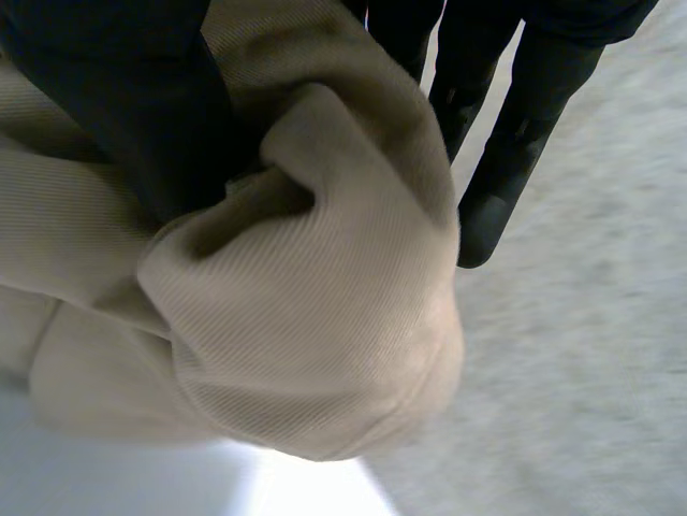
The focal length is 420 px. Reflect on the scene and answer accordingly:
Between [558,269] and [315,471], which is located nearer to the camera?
[315,471]

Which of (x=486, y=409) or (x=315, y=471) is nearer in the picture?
(x=315, y=471)

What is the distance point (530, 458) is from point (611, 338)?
0.175 m

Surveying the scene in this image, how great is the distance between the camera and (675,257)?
0.513 metres

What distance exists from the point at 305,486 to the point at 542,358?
331mm

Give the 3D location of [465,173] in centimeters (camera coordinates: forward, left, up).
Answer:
(61.4, -18.2, 11.7)

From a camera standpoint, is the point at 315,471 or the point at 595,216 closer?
the point at 315,471

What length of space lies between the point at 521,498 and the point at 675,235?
0.371m

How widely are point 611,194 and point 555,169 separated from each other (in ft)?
0.250

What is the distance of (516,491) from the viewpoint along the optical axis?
19.60 inches

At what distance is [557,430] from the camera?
502 millimetres

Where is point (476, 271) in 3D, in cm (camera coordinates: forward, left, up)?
(57.5, -18.5, -2.3)

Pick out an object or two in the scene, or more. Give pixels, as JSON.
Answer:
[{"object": "tan shorts", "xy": [312, 312]}]

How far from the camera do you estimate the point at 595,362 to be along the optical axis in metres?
0.509

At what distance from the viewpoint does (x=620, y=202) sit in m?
0.546

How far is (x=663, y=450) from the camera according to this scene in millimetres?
469

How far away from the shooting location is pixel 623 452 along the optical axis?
0.479m

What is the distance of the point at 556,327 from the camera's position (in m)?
0.530
